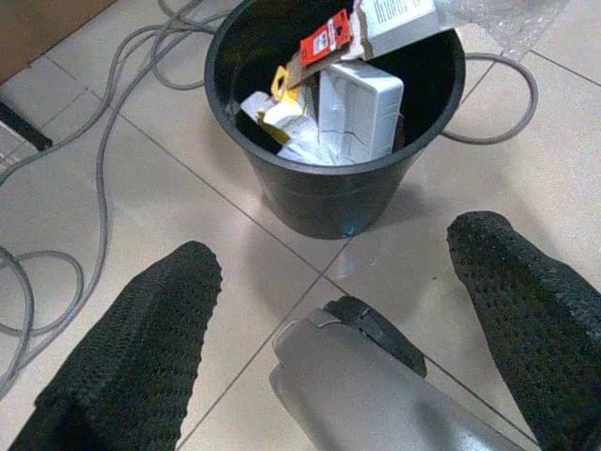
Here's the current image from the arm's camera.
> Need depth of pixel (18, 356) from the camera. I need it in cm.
55.9
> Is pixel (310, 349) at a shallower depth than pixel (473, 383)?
yes
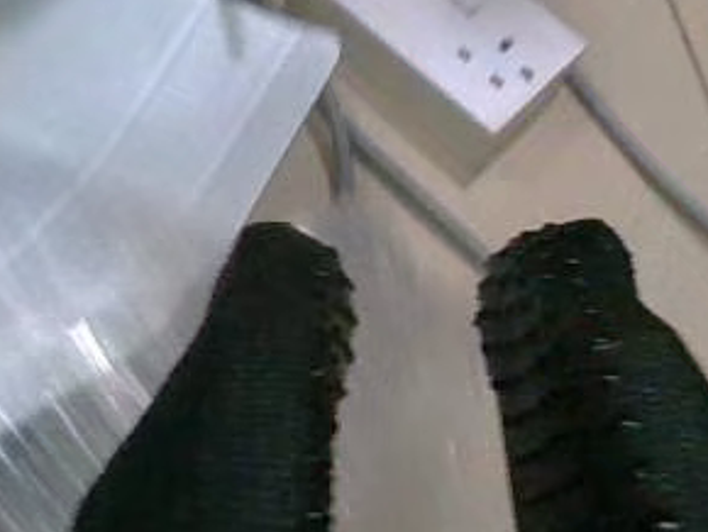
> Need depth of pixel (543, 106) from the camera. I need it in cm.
52.4
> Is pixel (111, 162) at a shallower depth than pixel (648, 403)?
no
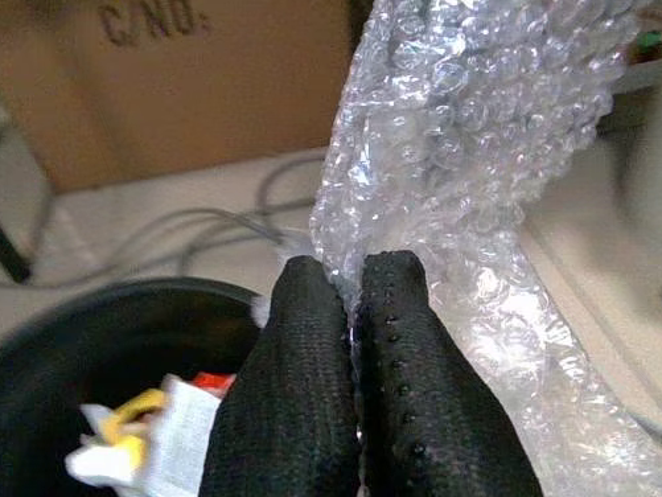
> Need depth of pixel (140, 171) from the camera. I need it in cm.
86.5
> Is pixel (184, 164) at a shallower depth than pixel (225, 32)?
no
